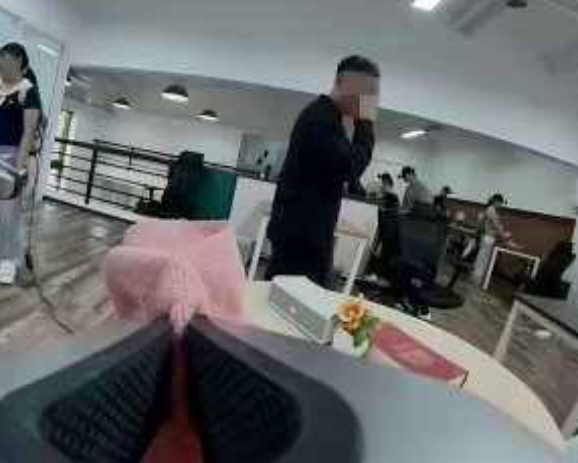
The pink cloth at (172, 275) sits 11 cm from the camera.
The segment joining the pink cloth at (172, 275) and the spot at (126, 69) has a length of 438 cm.
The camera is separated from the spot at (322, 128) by 127 cm.
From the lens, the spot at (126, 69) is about 330 cm away.
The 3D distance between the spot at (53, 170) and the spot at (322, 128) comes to 459 cm.
